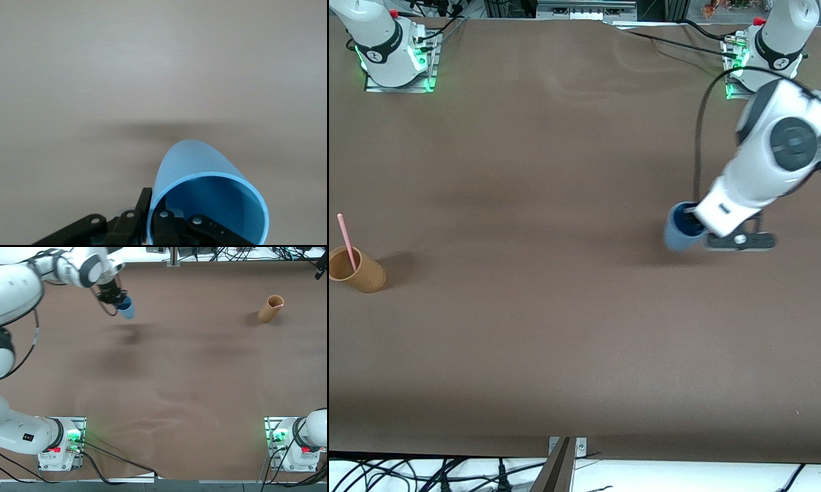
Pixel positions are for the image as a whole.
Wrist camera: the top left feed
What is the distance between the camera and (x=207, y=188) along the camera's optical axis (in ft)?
0.675

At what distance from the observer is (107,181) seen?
1.175 feet

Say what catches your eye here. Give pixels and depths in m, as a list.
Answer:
- light-blue cup (194, 163): 0.139 m

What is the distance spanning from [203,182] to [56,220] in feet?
1.014

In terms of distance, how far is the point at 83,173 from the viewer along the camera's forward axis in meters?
0.353

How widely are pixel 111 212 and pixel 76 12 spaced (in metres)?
0.348

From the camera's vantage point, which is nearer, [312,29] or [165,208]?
[165,208]

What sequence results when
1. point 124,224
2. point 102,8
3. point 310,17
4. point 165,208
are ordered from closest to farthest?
point 124,224 < point 165,208 < point 102,8 < point 310,17

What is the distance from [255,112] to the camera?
352mm

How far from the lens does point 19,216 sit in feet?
1.180

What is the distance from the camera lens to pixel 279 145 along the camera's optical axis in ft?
1.201

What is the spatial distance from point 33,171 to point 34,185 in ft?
0.089

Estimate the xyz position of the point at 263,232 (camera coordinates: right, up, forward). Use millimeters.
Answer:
(63, -69, 126)

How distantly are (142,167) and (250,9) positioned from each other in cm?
32.4

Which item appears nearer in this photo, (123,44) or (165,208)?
(165,208)

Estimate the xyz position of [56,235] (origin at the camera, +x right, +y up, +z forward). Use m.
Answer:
(-0.054, -0.056, 0.098)

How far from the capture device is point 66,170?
1.148 feet

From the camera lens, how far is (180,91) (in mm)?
337
